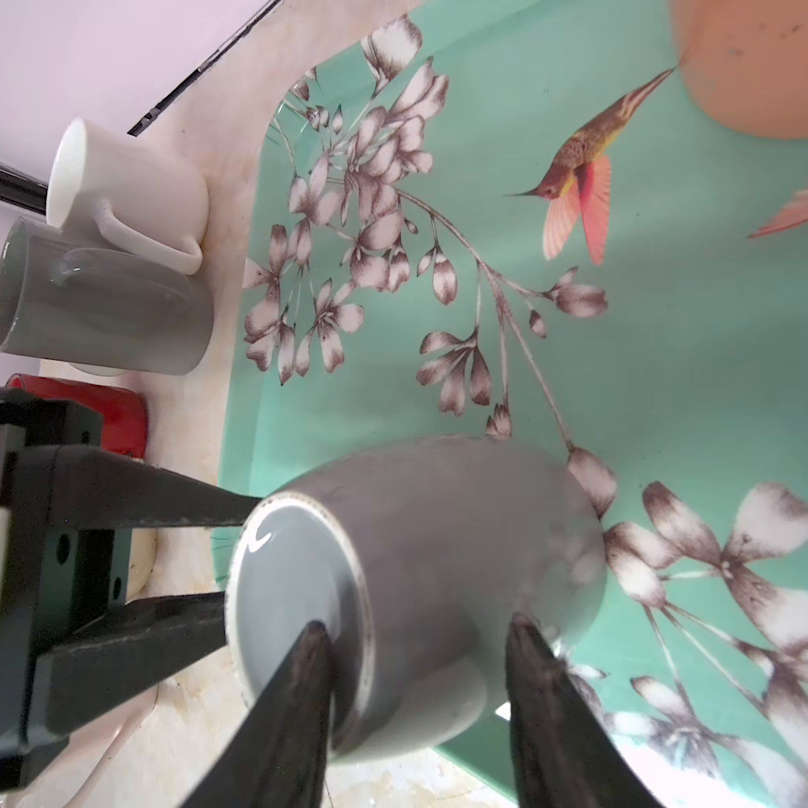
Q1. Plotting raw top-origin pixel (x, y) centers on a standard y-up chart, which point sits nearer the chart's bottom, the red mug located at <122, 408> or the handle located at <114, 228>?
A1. the handle

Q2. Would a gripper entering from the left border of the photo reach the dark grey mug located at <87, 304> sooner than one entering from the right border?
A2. yes

